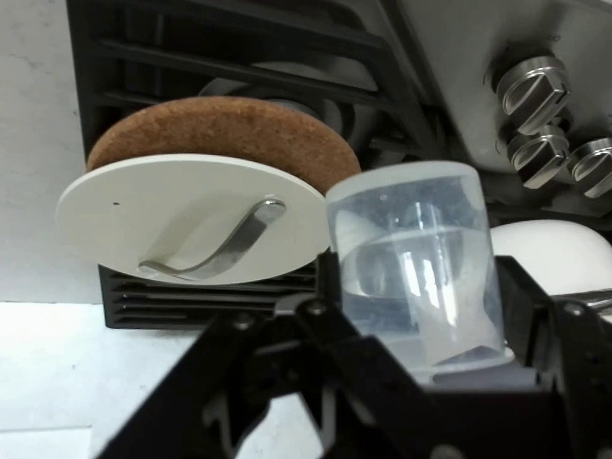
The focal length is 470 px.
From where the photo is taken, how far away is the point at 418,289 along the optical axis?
5.68 inches

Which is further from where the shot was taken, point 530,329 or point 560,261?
point 560,261

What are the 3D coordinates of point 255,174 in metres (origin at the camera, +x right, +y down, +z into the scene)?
(-0.031, -0.034, 0.293)

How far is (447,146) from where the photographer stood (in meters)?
0.372

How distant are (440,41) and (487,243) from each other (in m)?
0.181

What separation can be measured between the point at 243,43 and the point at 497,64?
171 mm

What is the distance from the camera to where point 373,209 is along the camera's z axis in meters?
0.147

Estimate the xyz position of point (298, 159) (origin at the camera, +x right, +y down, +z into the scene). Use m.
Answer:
(-0.005, -0.045, 0.296)

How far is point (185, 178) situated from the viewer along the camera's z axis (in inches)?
11.47

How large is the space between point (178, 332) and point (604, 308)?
52.2 centimetres

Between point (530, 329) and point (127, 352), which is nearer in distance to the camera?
point (530, 329)

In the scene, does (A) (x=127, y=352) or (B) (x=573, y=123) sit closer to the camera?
(B) (x=573, y=123)

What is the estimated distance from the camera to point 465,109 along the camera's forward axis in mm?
336

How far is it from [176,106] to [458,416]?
216mm

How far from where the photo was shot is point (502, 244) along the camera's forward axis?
0.397m

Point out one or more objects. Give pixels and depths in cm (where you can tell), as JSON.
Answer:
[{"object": "cream lid", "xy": [191, 216], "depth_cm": 33.4}, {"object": "cork trivet", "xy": [236, 128], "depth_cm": 26.6}, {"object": "clear cup", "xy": [414, 261]}]

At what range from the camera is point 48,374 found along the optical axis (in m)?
0.588

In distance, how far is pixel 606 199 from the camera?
43.4 centimetres
